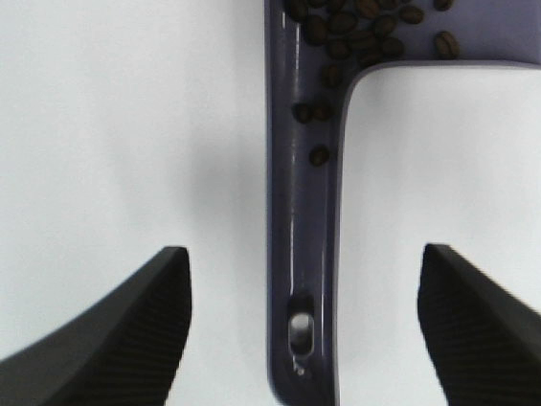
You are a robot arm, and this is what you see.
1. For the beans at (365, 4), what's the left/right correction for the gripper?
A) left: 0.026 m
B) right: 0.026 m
B) right: 0.026 m
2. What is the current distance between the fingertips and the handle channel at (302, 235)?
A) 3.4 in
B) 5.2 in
A) 3.4 in
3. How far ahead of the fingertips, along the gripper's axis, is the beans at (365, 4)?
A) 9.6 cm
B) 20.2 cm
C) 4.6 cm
A) 9.6 cm
